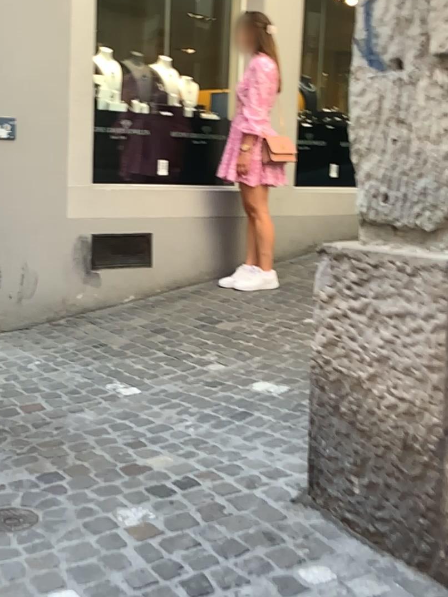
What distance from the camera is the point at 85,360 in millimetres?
4440

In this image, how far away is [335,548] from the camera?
2.60m

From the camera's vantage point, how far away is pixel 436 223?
2443 millimetres

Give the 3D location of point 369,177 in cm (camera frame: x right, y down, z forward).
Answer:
(43, -36, 263)

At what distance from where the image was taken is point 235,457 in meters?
3.23

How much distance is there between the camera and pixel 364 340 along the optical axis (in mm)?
2602

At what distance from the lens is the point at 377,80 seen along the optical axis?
8.44 feet

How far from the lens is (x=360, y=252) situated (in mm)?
2654

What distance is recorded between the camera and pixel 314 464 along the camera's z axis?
2862 mm

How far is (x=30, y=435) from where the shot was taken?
136 inches

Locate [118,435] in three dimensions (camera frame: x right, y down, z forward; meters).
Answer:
(-0.41, 0.53, 3.44)
